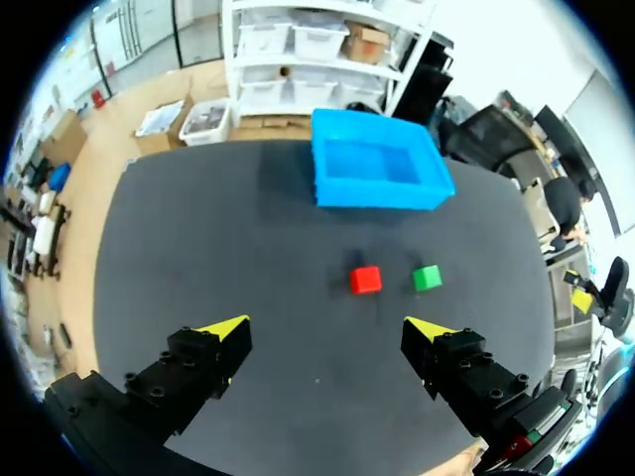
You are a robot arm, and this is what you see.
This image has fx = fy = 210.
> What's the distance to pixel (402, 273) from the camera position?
Around 30.0 centimetres.
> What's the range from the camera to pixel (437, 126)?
Around 114.7 centimetres.
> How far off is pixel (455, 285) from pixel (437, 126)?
Around 133.3 centimetres.
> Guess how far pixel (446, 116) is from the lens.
Around 104.5 centimetres.
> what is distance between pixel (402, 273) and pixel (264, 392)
Around 25.9 centimetres.
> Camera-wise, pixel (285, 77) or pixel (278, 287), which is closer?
Pixel (278, 287).
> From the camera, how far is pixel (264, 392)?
Around 20.9 centimetres.
